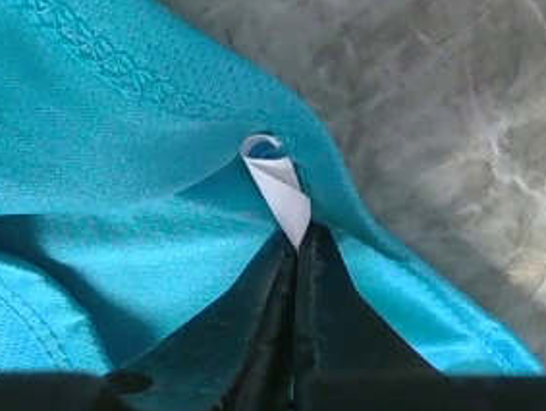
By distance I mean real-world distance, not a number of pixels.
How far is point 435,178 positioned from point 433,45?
0.030 meters

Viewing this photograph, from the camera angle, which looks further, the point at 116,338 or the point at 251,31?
the point at 116,338

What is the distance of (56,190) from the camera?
12.9cm

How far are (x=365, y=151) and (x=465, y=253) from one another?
3.7cm

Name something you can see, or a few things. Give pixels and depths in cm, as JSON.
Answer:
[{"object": "small white label", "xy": [274, 178], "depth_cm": 12.9}]

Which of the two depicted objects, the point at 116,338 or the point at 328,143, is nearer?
the point at 328,143

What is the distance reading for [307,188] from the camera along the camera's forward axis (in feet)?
0.443

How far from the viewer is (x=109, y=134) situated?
0.407ft

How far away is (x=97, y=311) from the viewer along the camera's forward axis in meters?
0.153

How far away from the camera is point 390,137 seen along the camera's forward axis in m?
0.136

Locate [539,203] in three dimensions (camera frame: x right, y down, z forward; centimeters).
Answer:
(5.3, 0.0, 14.9)

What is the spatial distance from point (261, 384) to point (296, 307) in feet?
0.085

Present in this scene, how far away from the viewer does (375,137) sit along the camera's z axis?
13.6cm

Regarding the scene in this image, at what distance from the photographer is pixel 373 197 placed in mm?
146

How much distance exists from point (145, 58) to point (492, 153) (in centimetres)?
6.6

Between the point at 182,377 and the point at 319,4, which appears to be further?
the point at 319,4

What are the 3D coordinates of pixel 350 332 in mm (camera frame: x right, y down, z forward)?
(9, 15, 92)

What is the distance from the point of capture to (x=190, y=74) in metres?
0.118
